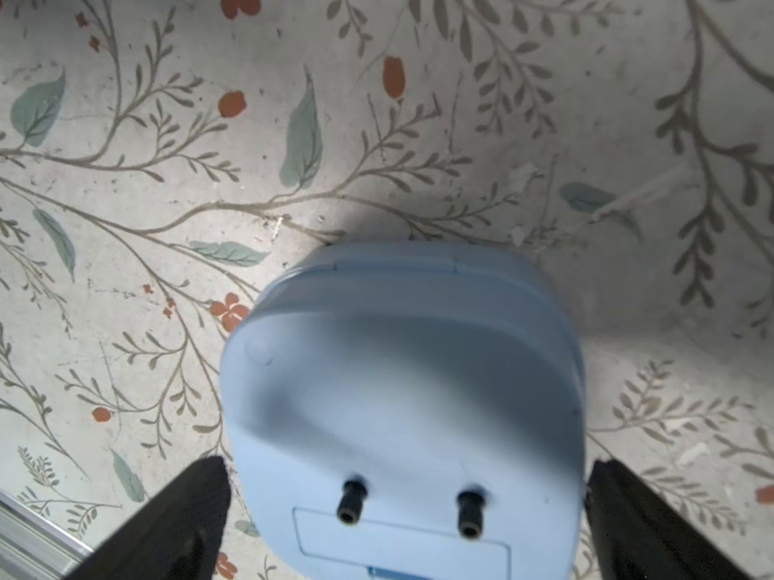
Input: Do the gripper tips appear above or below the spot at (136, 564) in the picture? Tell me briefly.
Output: The gripper tips appear above the spot at (136, 564) in the picture.
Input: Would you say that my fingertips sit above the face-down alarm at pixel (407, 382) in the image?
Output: No.
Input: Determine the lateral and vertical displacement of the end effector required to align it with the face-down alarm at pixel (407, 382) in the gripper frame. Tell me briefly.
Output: About 1 mm to the left and 21 mm up.
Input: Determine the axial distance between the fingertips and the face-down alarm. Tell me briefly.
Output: Something like 7 mm.
